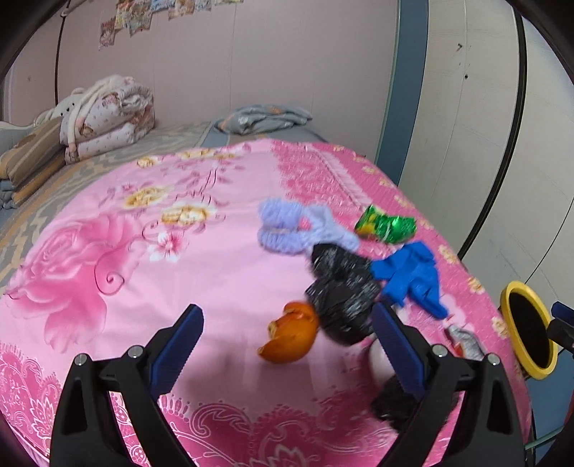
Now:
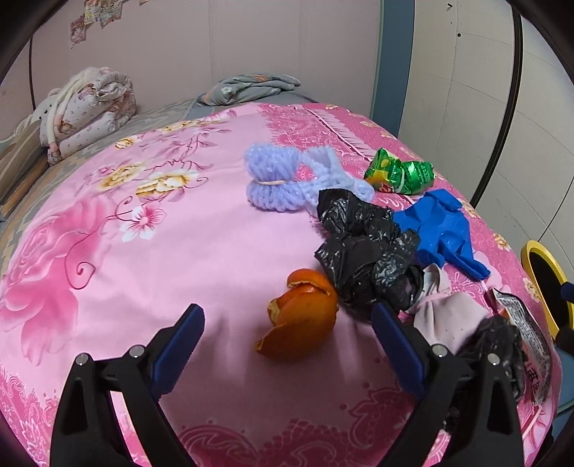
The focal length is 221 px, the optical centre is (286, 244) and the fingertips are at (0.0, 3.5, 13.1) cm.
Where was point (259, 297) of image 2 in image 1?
[262, 318]
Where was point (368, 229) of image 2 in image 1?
[348, 274]
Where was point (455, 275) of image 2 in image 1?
[418, 313]
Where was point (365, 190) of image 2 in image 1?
[351, 242]
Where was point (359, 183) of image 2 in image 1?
[348, 235]
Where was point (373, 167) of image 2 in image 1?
[362, 220]
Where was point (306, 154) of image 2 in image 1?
[307, 210]
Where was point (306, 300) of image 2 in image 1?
[296, 323]
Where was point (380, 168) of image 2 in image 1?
[368, 222]
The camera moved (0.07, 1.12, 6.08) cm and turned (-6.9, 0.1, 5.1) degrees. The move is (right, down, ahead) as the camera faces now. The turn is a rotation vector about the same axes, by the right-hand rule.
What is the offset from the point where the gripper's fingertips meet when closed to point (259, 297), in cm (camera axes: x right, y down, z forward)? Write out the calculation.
Match in image 1: (262, 318)
Lens distortion: small
Without the rotation = (262, 318) rotated by (6.9, -0.1, -5.1) degrees = (268, 291)
Shift in x = 268 - 259 = 9 px, too small to triangulate
Estimated depth ~ 15.9 cm
Right of the camera = (x - centre x) * depth / focal length = (259 - 286) * 15.9 / 221 = -1.9 cm
Down from the camera = (y - centre y) * depth / focal length = (297 - 244) * 15.9 / 221 = 3.8 cm
From the fingertips = (right, down, depth) - fingertips = (-1.9, 3.8, 15.9) - (0.0, 3.5, 13.1) = (-1.9, 0.3, 2.8) cm
If I closed now, would that point be between the fingertips? no
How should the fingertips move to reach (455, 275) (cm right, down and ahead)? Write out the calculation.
Match in image 1: (418, 313)
Lens distortion: too large to triangulate
Estimated depth ~ 16.0 cm
Right of the camera ~ 15.7 cm
Down from the camera ~ 2.9 cm
From the fingertips = (right, down, depth) - fingertips = (15.7, 2.9, 16.0) - (0.0, 3.5, 13.1) = (15.7, -0.6, 2.9) cm
If I closed now, would that point be between the fingertips? no
